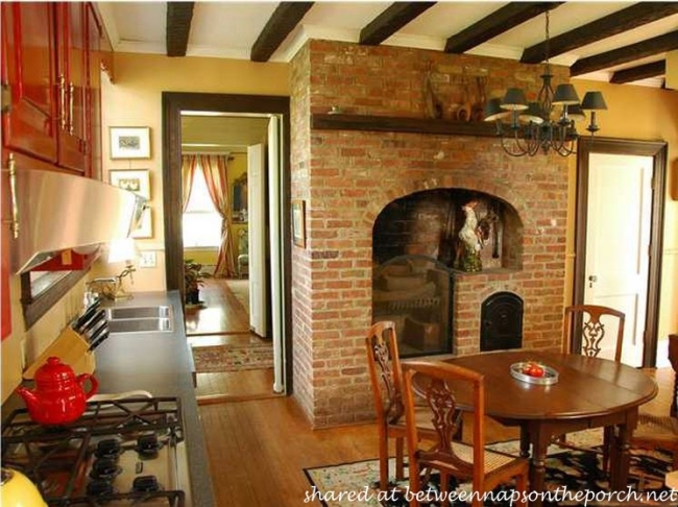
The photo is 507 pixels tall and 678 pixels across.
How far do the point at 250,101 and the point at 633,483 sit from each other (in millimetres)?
3387

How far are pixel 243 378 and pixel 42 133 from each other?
3.76 meters

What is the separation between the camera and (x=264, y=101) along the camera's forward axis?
3.96 m

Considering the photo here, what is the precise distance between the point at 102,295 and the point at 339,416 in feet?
5.88

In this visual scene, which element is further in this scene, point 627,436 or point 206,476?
point 627,436

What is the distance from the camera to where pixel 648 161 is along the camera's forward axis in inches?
190

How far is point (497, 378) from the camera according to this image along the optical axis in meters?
2.60

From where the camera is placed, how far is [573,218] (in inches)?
181

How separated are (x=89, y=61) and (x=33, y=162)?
41.0 inches

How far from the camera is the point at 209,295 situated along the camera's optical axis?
876 centimetres

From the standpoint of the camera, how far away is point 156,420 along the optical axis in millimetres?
1477

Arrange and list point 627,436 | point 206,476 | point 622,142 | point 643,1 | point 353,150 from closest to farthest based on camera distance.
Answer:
point 206,476 → point 627,436 → point 643,1 → point 353,150 → point 622,142

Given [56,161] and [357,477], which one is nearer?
[56,161]

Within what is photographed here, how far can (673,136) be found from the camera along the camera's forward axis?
193 inches

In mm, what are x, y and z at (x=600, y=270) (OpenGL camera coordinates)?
(2311, -152, -4773)

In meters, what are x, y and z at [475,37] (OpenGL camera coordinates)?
(0.86, 1.37, -3.41)

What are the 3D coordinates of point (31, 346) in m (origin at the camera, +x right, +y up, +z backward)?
(-1.17, -0.35, -2.05)

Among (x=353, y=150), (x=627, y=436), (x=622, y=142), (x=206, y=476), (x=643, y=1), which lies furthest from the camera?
(x=622, y=142)

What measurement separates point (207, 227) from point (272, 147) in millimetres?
6769

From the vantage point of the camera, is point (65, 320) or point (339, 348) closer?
point (65, 320)

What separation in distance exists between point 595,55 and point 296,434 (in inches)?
138

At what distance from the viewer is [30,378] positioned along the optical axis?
6.16 feet

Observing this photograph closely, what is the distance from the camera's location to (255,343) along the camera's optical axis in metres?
5.73
